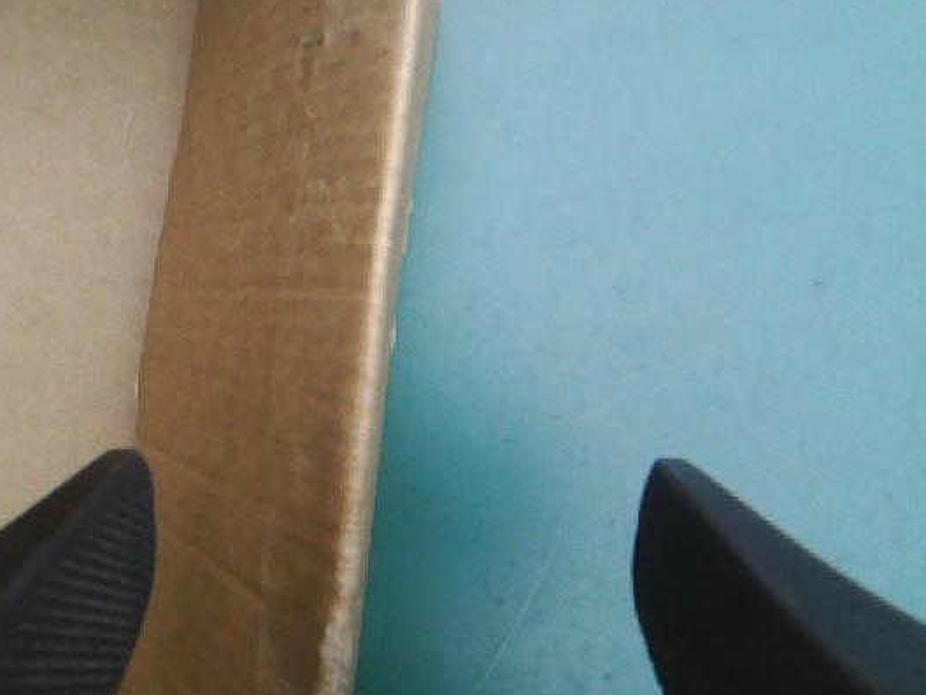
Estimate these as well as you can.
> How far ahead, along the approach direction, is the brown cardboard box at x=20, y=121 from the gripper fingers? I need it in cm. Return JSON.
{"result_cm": 13.5}
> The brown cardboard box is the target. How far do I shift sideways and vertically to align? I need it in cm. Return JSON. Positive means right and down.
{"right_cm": -10.1, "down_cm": -3.1}
